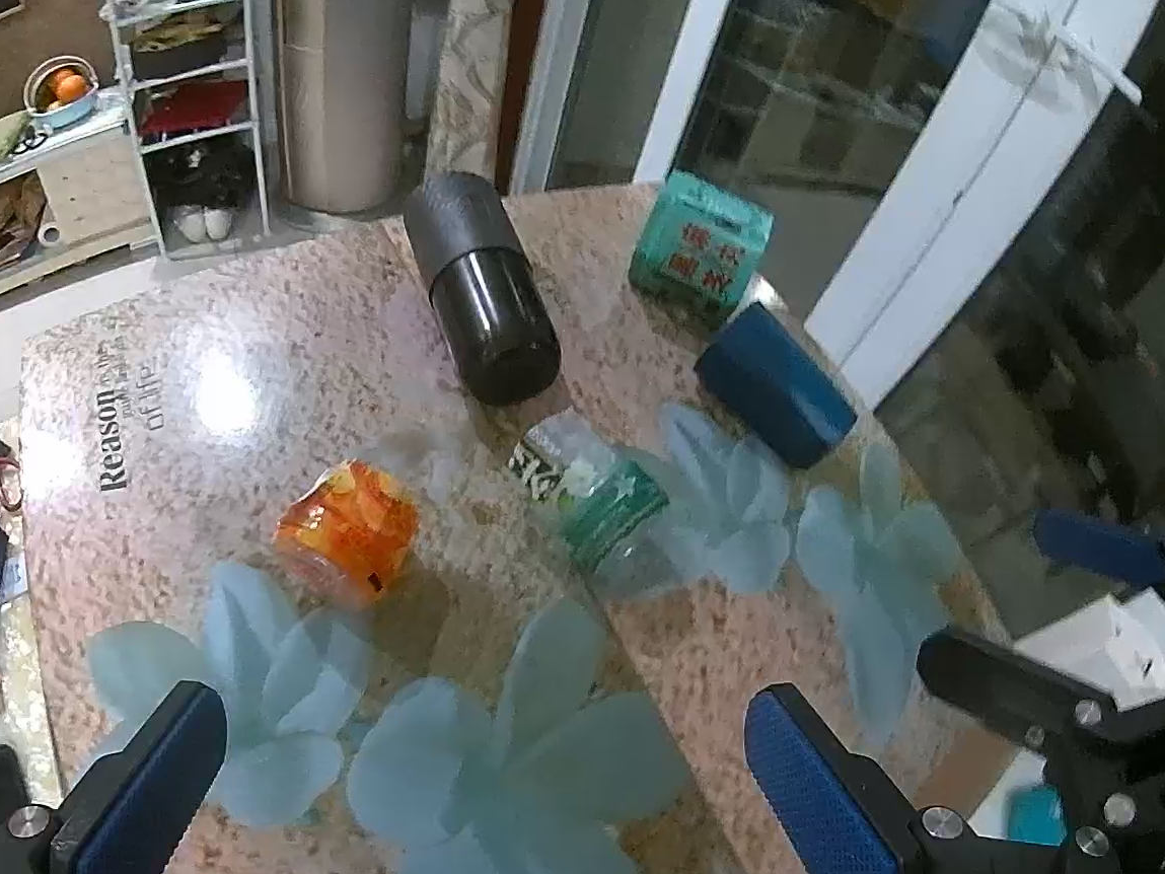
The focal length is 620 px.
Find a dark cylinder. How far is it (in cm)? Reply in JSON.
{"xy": [494, 319], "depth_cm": 37.1}
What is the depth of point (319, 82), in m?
1.23
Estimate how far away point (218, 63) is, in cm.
107.7
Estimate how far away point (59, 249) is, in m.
1.34
